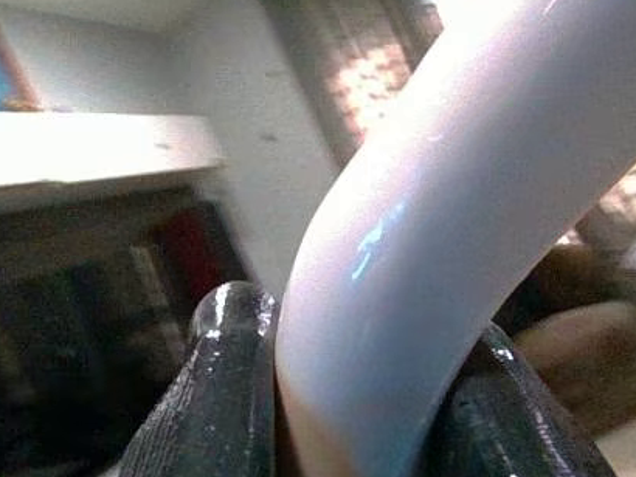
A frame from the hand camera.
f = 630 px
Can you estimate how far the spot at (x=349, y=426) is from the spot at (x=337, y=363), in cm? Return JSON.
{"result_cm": 0.7}

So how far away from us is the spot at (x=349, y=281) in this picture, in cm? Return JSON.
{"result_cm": 6.7}

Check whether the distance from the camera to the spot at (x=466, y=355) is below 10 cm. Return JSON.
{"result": true}

